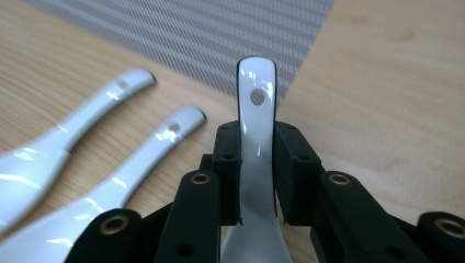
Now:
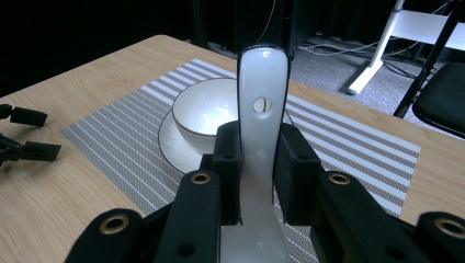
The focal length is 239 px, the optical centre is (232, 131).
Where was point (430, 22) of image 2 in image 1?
out of view
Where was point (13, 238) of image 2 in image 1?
out of view
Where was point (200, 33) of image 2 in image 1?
out of view
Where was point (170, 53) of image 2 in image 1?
out of view
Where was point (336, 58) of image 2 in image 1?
out of view
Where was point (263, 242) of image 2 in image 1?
moved
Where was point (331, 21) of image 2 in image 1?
out of view
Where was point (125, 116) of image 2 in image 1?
out of view
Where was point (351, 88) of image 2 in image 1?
out of view
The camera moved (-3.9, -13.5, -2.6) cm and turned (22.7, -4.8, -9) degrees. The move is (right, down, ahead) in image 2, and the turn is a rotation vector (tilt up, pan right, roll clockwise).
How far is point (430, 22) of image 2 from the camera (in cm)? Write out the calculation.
Match in image 1: out of view, so can't triangulate
Estimated depth: about 132.2 cm
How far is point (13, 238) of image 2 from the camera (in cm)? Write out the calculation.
Match in image 1: out of view, so can't triangulate
Estimated depth: about 25.4 cm
